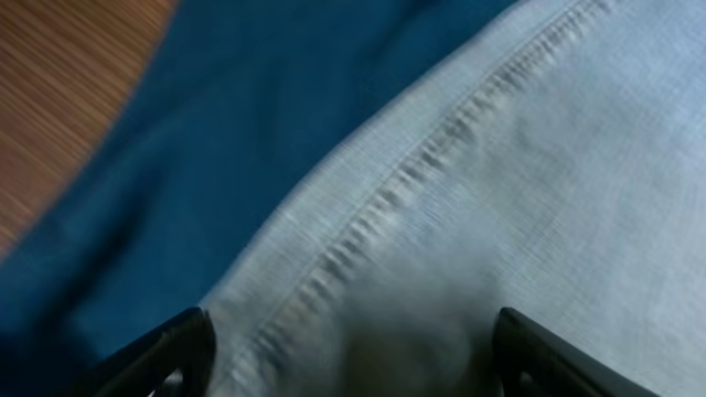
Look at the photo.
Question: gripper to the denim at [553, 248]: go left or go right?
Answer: right

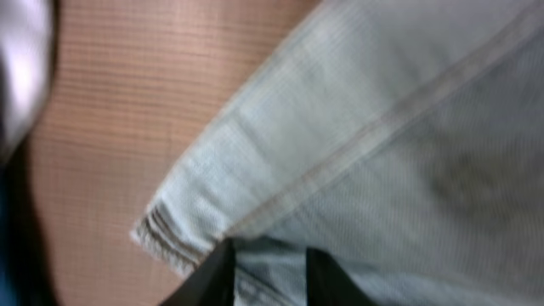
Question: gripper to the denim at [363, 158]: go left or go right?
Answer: right

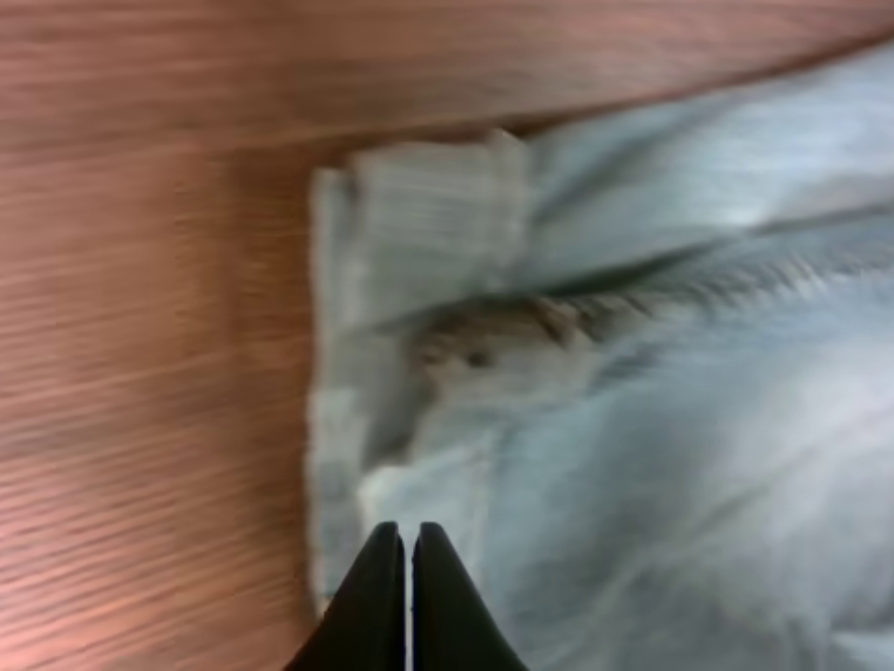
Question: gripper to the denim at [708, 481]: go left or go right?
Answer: right

